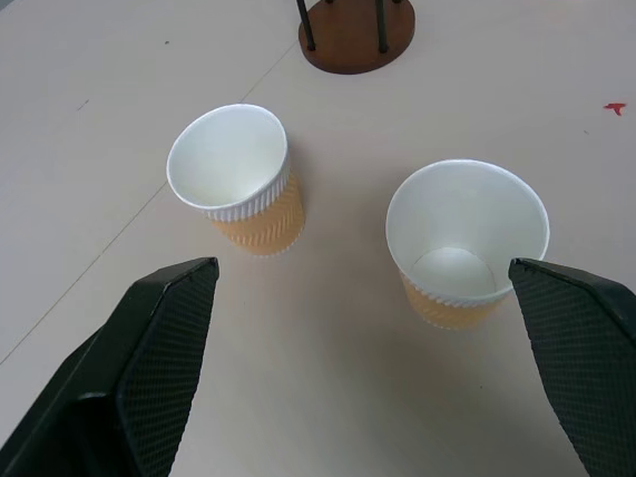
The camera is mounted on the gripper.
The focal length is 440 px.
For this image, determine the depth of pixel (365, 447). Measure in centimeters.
25cm
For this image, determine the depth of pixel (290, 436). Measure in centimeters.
26cm
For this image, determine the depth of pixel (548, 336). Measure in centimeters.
9cm
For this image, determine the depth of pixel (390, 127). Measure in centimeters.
35cm
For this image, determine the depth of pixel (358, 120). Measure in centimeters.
35cm
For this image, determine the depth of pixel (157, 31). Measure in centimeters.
46cm
